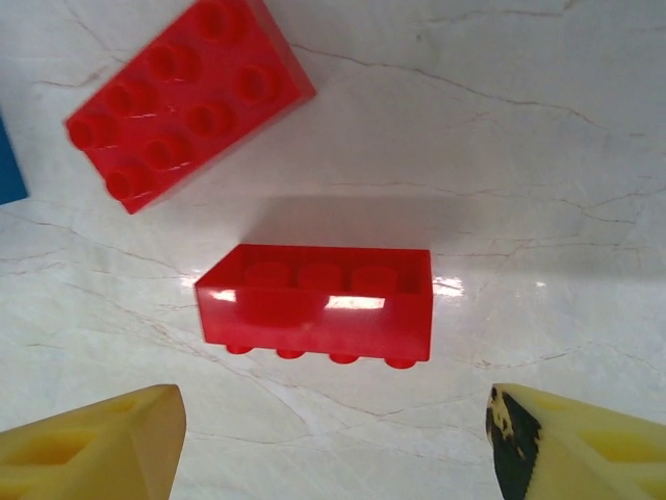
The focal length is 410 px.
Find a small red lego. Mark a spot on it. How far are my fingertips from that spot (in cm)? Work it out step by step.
Where the fingertips would meet: at (334, 405), depth ≈ 9.3 cm
Small red lego: at (221, 73), depth ≈ 10.0 cm
Forward = object depth − fingertip depth = 10.0 − 9.3 = 0.7 cm
Right of the fingertips ≈ -2.8 cm
Down from the fingertips ≈ -7.9 cm
Total distance = √(forward² + right² + down²) = √(0.7² + (-2.8)² + (-7.9)²) = 8.4 cm
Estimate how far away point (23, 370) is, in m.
0.185
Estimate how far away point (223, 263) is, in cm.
12.6
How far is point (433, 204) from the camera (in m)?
0.121
